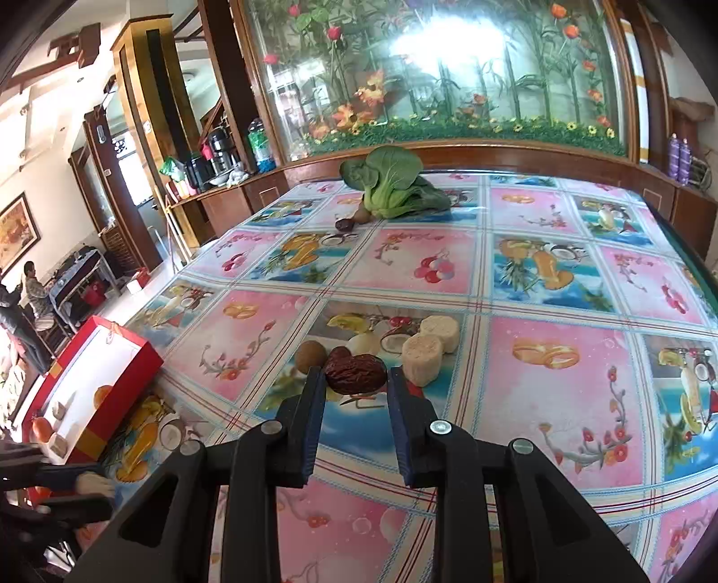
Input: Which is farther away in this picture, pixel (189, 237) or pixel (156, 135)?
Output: Pixel (189, 237).
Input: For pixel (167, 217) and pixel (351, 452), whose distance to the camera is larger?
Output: Pixel (167, 217).
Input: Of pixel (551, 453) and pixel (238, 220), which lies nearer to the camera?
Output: Pixel (551, 453).
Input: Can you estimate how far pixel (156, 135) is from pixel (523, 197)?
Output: ~2.15 m.
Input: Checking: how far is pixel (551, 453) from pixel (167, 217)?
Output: ~2.24 m.
